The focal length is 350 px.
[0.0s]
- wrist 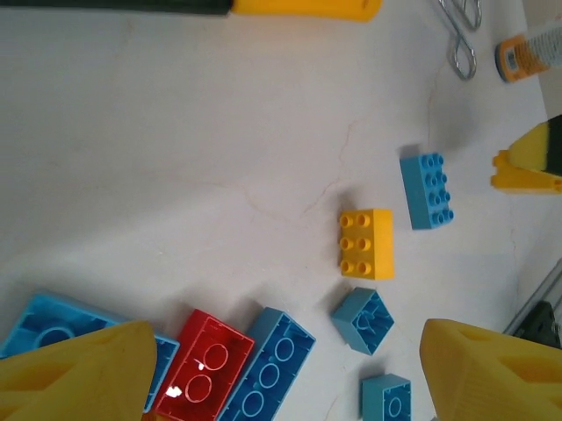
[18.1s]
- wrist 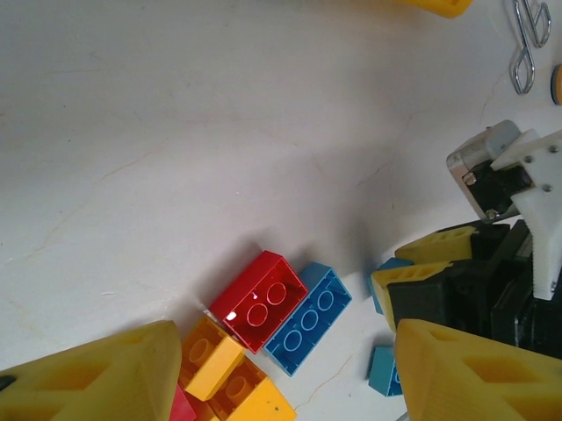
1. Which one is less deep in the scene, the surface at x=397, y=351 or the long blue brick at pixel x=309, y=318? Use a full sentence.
Comparing how far the surface at x=397, y=351 and the long blue brick at pixel x=309, y=318 are from the camera, the nearer is the surface at x=397, y=351.
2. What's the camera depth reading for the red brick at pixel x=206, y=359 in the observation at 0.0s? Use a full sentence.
The red brick at pixel x=206, y=359 in the observation at 0.0s sits 0.171 m from the camera.
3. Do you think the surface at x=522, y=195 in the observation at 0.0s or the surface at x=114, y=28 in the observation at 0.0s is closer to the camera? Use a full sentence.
When the surface at x=522, y=195 in the observation at 0.0s and the surface at x=114, y=28 in the observation at 0.0s are compared by distance to the camera, the closer is the surface at x=114, y=28 in the observation at 0.0s.
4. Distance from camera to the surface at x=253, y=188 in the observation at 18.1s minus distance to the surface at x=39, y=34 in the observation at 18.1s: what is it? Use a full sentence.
The extra depth of the surface at x=253, y=188 in the observation at 18.1s over the surface at x=39, y=34 in the observation at 18.1s is 0.063 m.
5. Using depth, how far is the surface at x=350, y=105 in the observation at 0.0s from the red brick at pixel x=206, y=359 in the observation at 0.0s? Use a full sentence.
The estimated distance from the red brick at pixel x=206, y=359 in the observation at 0.0s to the surface at x=350, y=105 in the observation at 0.0s is 0.207 m.
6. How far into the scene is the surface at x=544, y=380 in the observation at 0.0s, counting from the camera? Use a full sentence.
From where the picture was taken, the surface at x=544, y=380 in the observation at 0.0s is about 0.068 m away.
